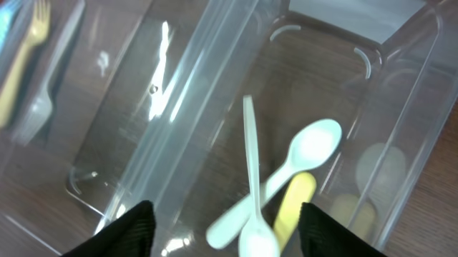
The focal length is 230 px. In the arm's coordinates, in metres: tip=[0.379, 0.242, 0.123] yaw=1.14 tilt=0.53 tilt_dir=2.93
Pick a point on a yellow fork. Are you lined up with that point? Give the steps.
Yellow fork: at (37, 33)
Spot straight below the gripper: (245, 175)
Gap right in the image ≈ -0.252 m
Gap up in the image ≈ 0.164 m
Image right, in the arm's axes = (cos(yaw), sin(yaw)) = (cos(1.14), sin(1.14)) = (0.418, 0.909)
Image up, in the arm's axes = (-sin(yaw), cos(yaw)) = (-0.909, 0.418)
Move = gap right * image right + gap up * image up = -0.252 * (0.418, 0.909) + 0.164 * (-0.909, 0.418) = (-0.254, -0.161) m
Goal = tip + move = (0.379, 0.242) + (-0.254, -0.161) = (0.125, 0.081) m
Length of the move = sqrt((-0.254)^2 + (-0.161)^2) = 0.301 m
Lined up (within 0.02 m)? 0.301 >= 0.02, so no
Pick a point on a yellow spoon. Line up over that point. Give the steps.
Yellow spoon: at (303, 185)
Spot straight below the gripper: (245, 175)
Gap right in the image ≈ 0.053 m
Gap up in the image ≈ -0.006 m
Image right, in the arm's axes = (cos(yaw), sin(yaw)) = (cos(1.14), sin(1.14)) = (0.418, 0.909)
Image up, in the arm's axes = (-sin(yaw), cos(yaw)) = (-0.909, 0.418)
Move = gap right * image right + gap up * image up = 0.053 * (0.418, 0.909) + (-0.006) * (-0.909, 0.418) = (0.028, 0.046) m
Goal = tip + move = (0.379, 0.242) + (0.028, 0.046) = (0.407, 0.288) m
Length of the move = sqrt(0.028^2 + 0.046^2) = 0.054 m
Already lined up (within 0.02 m)? 0.054 >= 0.02, so no
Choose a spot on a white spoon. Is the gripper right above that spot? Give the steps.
White spoon: at (313, 145)
Spot straight below the gripper: (245, 175)
Gap right in the image ≈ 0.062 m
Gap up in the image ≈ 0.030 m
Image right, in the arm's axes = (cos(yaw), sin(yaw)) = (cos(1.14), sin(1.14)) = (0.418, 0.909)
Image up, in the arm's axes = (-sin(yaw), cos(yaw)) = (-0.909, 0.418)
Move = gap right * image right + gap up * image up = 0.062 * (0.418, 0.909) + 0.030 * (-0.909, 0.418) = (-0.001, 0.069) m
Goal = tip + move = (0.379, 0.242) + (-0.001, 0.069) = (0.378, 0.311) m
Length of the move = sqrt((-0.001)^2 + 0.069^2) = 0.069 m
Lined up (within 0.02 m)? 0.069 >= 0.02, so no
